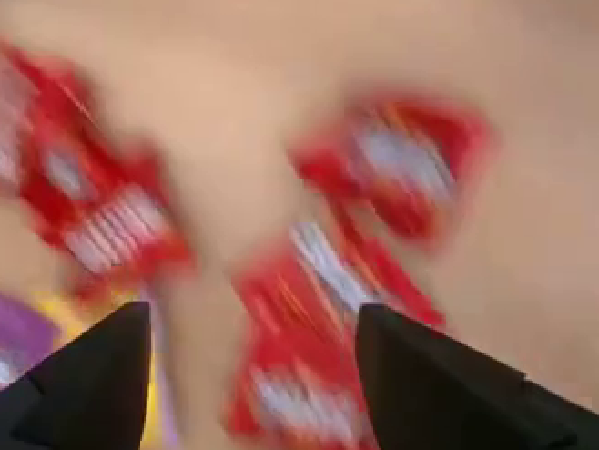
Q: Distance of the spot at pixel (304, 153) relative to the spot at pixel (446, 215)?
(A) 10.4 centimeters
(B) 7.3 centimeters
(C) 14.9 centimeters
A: (B) 7.3 centimeters
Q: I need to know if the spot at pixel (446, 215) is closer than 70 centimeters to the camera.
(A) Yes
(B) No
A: (A) Yes
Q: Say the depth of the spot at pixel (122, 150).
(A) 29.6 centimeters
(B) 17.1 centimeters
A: (A) 29.6 centimeters
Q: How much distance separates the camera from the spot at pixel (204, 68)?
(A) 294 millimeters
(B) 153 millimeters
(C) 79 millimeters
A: (A) 294 millimeters
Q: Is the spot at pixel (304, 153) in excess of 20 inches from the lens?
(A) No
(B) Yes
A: (A) No
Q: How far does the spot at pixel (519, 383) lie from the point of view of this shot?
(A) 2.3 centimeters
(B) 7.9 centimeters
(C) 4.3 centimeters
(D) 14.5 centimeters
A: (B) 7.9 centimeters
